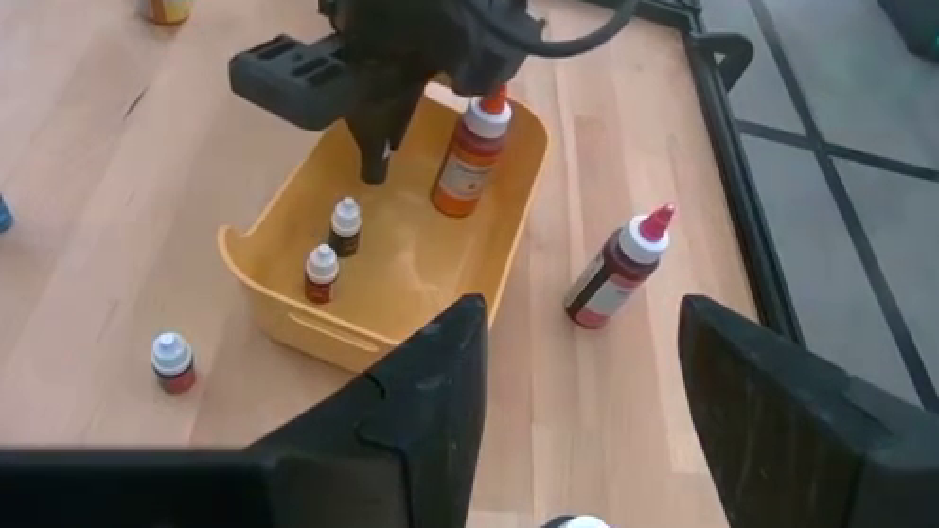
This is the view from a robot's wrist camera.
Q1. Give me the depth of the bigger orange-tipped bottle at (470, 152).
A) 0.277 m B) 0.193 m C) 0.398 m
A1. C) 0.398 m

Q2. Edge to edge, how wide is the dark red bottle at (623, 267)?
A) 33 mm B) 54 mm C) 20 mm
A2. A) 33 mm

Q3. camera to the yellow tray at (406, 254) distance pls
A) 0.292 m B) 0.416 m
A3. B) 0.416 m

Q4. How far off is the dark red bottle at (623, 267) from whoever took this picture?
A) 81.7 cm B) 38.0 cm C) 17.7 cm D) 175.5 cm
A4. B) 38.0 cm

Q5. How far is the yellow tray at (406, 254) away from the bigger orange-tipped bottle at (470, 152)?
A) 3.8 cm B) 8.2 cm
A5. B) 8.2 cm

